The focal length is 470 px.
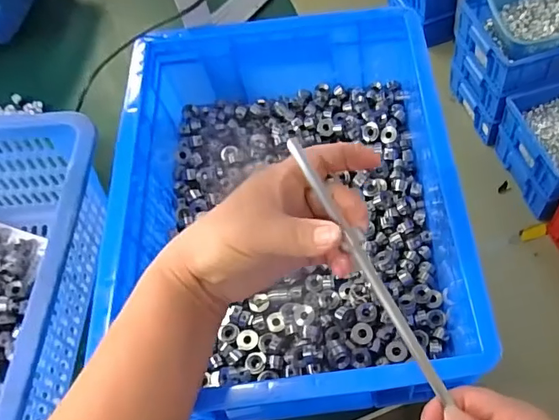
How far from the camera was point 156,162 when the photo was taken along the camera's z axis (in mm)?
540

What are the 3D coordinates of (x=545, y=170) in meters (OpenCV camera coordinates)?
(0.734, -0.113, 1.228)

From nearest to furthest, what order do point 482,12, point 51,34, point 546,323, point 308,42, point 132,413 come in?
point 132,413
point 308,42
point 51,34
point 546,323
point 482,12

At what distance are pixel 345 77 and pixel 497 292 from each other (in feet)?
3.22

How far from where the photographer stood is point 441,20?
1.74 meters

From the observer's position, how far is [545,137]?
126.8cm

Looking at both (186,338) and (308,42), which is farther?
(308,42)

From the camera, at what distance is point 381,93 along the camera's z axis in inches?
22.97

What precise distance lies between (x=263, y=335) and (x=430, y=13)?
1.61m

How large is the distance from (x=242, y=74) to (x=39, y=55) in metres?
0.37

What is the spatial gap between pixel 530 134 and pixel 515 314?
51.5 centimetres

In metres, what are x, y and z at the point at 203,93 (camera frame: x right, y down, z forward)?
(-0.087, -0.137, 0.633)

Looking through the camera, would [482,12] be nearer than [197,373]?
No

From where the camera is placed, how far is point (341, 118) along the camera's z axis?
584 mm

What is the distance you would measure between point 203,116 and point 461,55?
3.951ft

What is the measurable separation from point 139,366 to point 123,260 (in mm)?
150

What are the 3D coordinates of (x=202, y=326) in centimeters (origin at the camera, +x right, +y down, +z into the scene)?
(-5.0, 7.9, 32.1)

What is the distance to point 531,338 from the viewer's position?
119.9 cm

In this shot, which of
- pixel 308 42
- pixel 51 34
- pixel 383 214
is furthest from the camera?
pixel 51 34

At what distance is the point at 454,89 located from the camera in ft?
5.31

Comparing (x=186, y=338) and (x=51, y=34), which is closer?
(x=186, y=338)

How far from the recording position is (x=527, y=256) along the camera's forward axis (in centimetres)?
127.5

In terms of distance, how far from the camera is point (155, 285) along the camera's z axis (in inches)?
12.44
